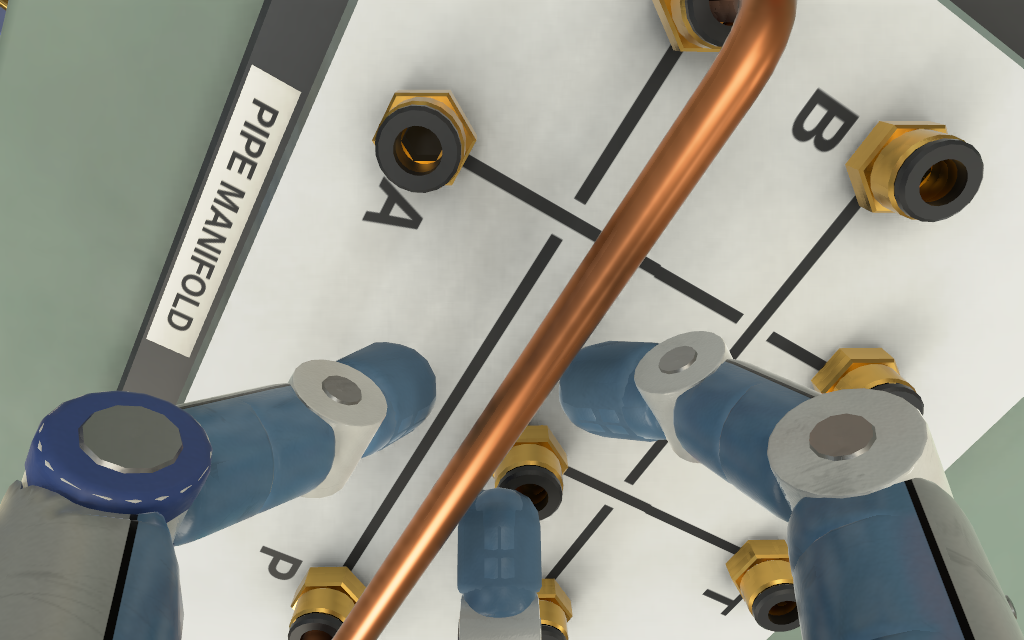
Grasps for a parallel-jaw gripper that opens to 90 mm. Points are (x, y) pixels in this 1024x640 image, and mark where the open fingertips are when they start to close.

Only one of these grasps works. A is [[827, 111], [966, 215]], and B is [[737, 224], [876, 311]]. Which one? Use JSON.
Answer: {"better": "A", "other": "misses"}

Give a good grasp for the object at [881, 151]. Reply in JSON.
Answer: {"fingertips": [[843, 257], [957, 62]]}

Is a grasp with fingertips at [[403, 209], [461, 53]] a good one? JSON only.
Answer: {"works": true}

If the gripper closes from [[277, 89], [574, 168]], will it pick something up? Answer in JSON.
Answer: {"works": false, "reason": "blocked"}

